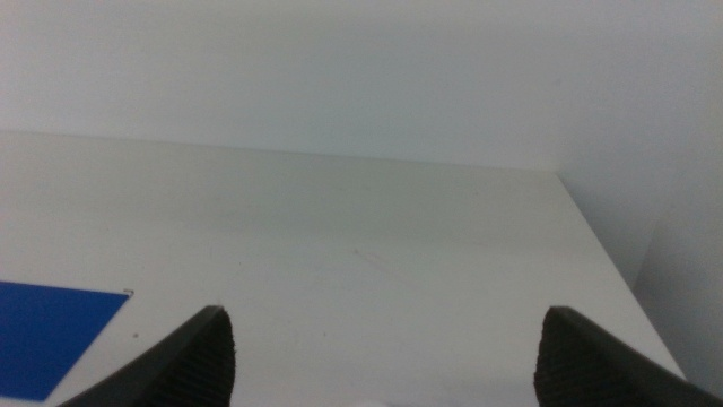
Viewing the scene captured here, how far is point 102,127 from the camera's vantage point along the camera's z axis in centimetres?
66.0

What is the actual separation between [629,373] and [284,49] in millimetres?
577

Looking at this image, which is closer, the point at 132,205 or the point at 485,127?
the point at 132,205

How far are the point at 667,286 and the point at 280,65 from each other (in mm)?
545

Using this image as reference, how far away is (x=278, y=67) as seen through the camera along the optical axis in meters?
0.615

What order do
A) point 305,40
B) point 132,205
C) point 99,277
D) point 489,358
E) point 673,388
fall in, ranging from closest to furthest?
point 673,388, point 489,358, point 99,277, point 132,205, point 305,40

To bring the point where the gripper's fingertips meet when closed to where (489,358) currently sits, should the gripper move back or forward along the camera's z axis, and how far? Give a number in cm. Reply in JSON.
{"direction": "forward", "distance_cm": 23.3}

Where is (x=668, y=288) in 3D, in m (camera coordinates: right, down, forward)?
(0.385, 0.101, 0.629)

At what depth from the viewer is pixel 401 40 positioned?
593mm

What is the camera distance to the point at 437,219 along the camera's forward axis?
0.529 meters

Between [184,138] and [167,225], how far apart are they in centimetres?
19.5

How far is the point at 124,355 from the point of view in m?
0.343

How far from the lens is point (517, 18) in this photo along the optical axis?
575 millimetres

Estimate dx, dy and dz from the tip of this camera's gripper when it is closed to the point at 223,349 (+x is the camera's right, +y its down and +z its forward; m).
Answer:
(-0.035, -0.002, -0.012)

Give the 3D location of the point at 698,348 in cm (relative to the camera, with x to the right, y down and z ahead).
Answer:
(38.4, 15.9, 56.9)

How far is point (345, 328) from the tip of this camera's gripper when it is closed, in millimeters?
263

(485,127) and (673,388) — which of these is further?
(485,127)

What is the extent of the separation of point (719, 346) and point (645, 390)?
0.584 metres

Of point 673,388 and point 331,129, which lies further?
point 331,129

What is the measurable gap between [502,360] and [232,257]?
24.2 centimetres

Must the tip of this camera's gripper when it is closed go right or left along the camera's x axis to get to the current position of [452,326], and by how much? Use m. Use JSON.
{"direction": "right", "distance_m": 0.066}

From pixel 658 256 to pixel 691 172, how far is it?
0.117m

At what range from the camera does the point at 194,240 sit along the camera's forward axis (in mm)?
479

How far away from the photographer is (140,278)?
1.389 ft

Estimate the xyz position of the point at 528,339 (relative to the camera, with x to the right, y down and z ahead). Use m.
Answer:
(0.126, 0.096, 0.369)

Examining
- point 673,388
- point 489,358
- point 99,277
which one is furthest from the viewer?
point 99,277

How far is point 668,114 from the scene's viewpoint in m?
0.609
